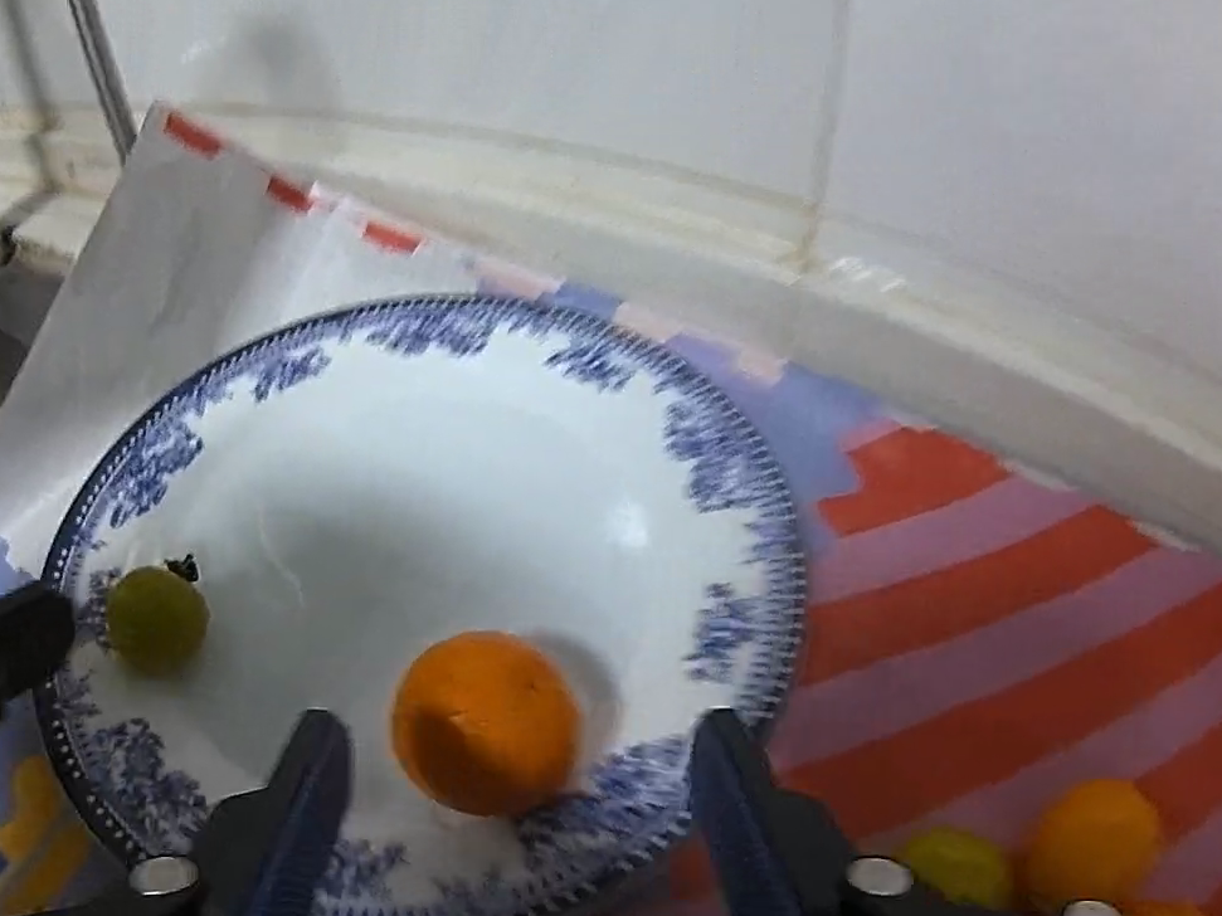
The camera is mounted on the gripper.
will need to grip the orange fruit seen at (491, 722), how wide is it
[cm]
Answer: 4.0
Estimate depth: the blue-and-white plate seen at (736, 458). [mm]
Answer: 224
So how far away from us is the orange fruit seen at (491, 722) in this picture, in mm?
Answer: 151
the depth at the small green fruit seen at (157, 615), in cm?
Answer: 18.8
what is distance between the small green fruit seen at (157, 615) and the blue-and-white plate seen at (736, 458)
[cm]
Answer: 17.0
